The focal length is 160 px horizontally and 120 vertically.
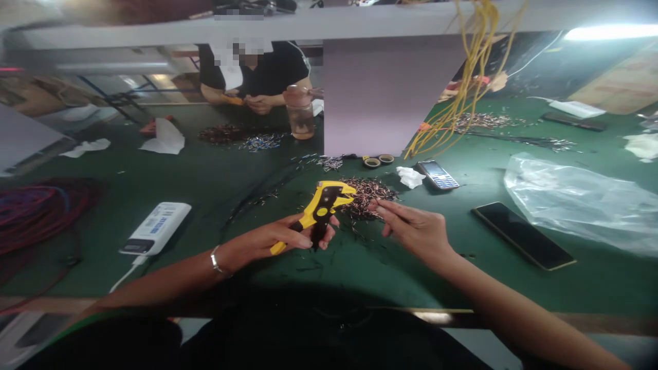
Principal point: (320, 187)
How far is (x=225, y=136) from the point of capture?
0.595 meters

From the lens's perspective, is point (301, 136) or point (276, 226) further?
point (301, 136)

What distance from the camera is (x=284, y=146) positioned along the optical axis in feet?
1.834

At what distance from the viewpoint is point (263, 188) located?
17.49 inches

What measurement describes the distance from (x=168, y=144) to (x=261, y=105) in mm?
373

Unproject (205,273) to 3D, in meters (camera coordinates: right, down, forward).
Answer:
(-0.171, 0.171, 0.243)

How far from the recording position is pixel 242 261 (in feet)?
0.838

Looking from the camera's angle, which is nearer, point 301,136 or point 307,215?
point 307,215

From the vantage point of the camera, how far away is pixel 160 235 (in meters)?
0.348

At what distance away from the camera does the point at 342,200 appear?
256 mm

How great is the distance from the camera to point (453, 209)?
15.23 inches

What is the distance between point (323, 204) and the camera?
9.27 inches

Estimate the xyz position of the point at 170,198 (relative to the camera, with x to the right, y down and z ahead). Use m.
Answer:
(-0.410, 0.042, 0.449)

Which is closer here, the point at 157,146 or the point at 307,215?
the point at 307,215

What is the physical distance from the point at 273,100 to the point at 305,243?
73.4 cm

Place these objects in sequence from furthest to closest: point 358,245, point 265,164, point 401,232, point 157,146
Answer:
point 157,146 > point 265,164 > point 358,245 > point 401,232

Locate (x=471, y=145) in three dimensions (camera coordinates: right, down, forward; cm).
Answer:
(50.0, -18.0, 53.2)

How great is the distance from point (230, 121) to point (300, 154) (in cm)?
45.2

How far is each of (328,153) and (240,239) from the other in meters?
0.385

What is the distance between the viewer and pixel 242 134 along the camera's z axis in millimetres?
621

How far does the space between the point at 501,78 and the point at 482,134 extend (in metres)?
0.248

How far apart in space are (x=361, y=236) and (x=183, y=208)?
0.431m

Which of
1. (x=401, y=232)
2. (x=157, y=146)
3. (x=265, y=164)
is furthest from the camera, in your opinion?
(x=157, y=146)
